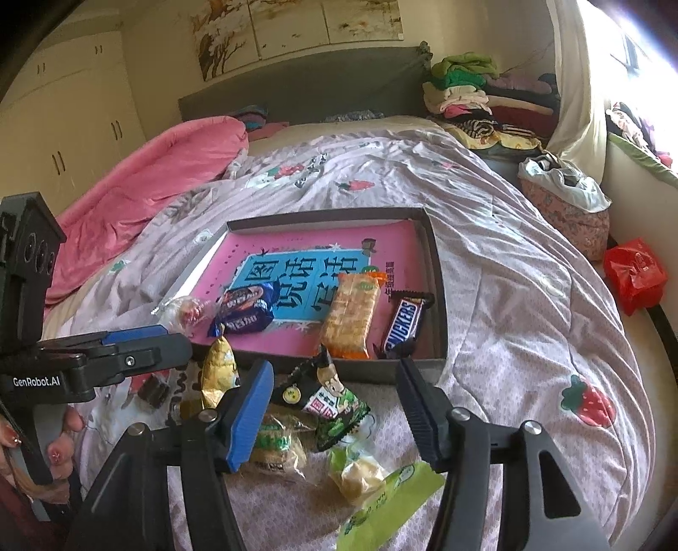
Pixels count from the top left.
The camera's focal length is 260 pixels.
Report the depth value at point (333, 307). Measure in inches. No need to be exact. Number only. 9
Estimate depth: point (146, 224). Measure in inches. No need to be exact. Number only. 23
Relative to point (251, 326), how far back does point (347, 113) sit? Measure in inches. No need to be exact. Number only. 51
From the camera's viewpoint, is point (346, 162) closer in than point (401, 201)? Nope.
